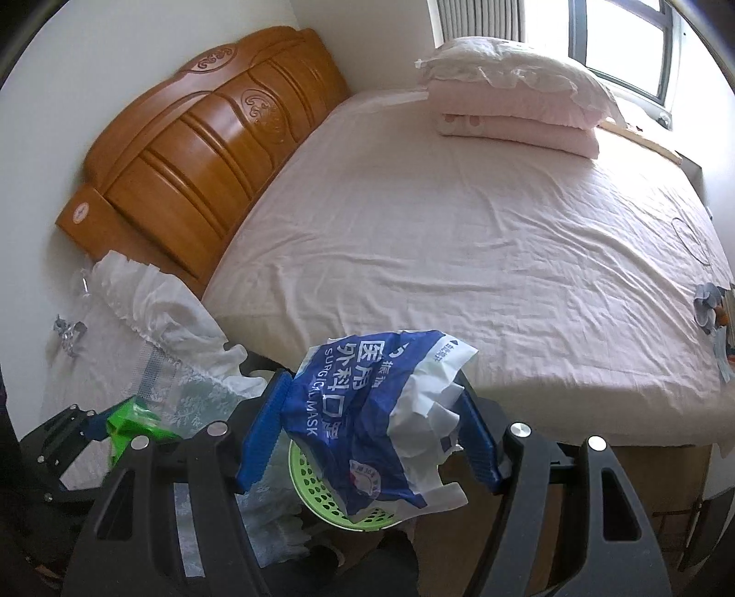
The z-distance from the camera to the blue-and-white surgical mask packet near 368,421 is 8.7 centimeters.
The spot at 494,116 is at a depth of 74.2 centimeters.
In this image, the depth of the spot at 326,66 is roughly 107.6 centimeters.
